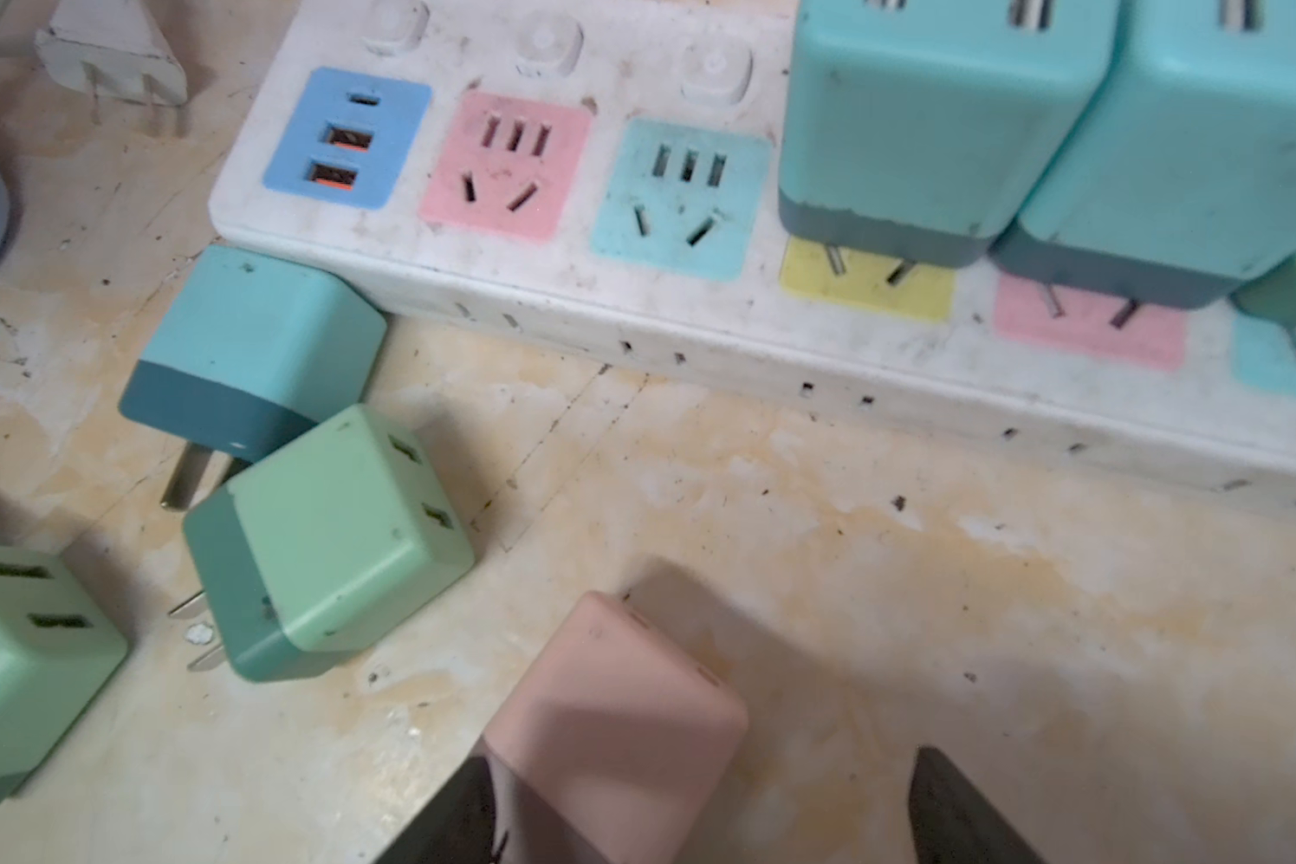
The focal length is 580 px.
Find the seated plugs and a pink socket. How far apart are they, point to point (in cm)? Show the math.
Seated plugs: pixel (1116, 115), depth: about 8.2 cm
Pink socket: pixel (505, 163), depth: about 13.5 cm
Offset in the image plane: about 10.5 cm
Depth offset = 13.5 - 8.2 = 5.3 cm
Distance = sqrt(offset in the image plane^2 + depth offset^2) = sqrt(10.5^2 + 5.3^2) = 11.8 cm
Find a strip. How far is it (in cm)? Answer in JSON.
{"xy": [665, 315], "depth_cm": 12.4}
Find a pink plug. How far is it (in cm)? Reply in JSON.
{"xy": [613, 765], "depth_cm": 10.2}
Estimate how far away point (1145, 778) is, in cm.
12.0
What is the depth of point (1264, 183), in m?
0.083
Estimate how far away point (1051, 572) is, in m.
0.131
